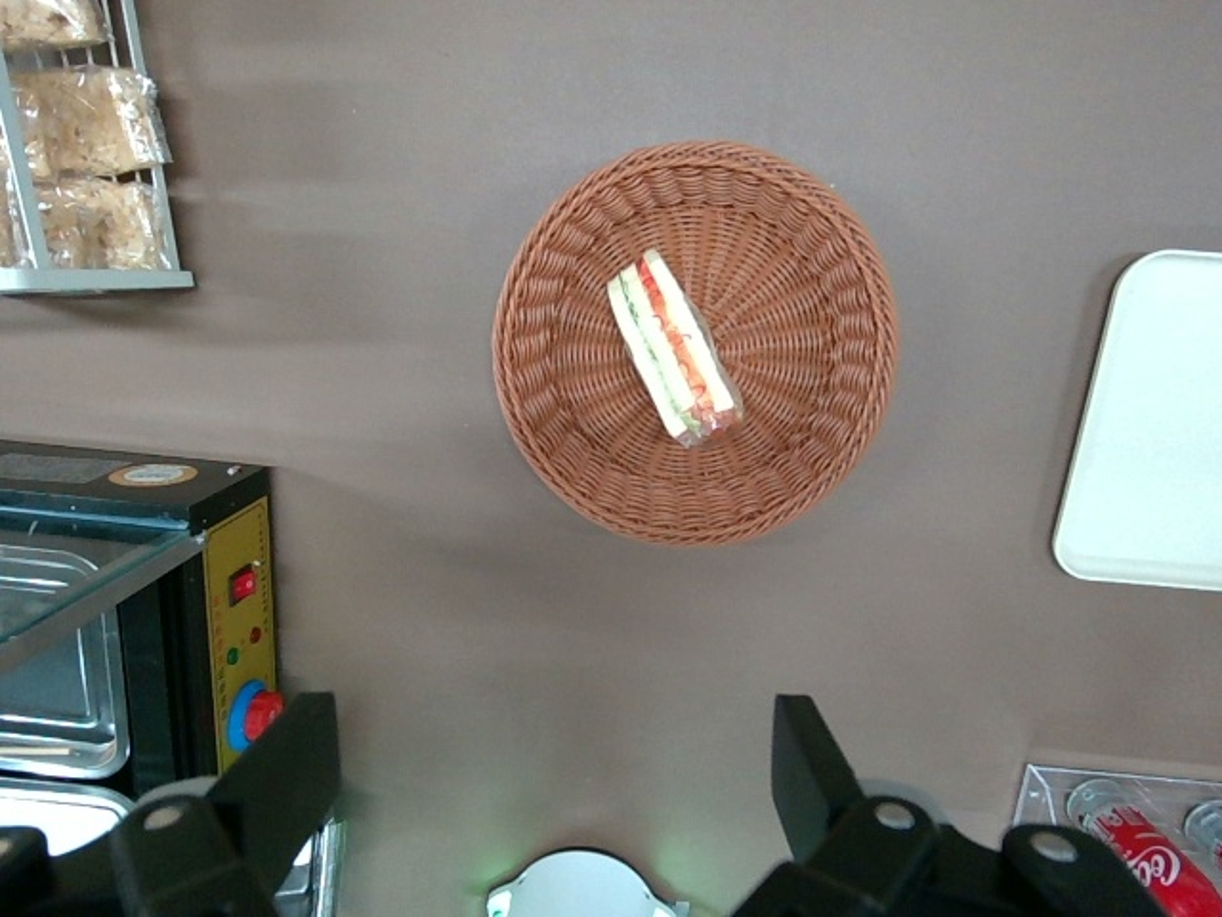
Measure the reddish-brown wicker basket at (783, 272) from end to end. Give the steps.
Real span ≈ 29.0 cm
Endpoints: (552, 488), (838, 201)
Span in pixels = sqrt((838 - 552)^2 + (488 - 201)^2) = 405 px
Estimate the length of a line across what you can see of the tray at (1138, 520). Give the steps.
Real span ≈ 26.4 cm
Endpoints: (1137, 260), (1137, 583)
Span in pixels = 583 - 260 = 323 px
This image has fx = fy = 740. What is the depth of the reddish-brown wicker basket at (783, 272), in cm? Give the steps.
Distance = focal length * real span / span in pixels = 740 * 29.0 / 405 = 53.0 cm
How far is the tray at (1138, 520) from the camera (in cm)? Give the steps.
Distance = focal length * real span / span in pixels = 740 * 26.4 / 323 = 60.5 cm
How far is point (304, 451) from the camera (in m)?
0.634
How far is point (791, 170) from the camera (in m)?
0.501
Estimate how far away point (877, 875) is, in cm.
9.1
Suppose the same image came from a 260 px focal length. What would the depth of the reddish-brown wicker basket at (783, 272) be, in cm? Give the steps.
Distance = focal length * real span / span in pixels = 260 * 29.0 / 405 = 18.6 cm
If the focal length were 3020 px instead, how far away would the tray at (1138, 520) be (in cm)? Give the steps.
Distance = focal length * real span / span in pixels = 3020 * 26.4 / 323 = 246.8 cm
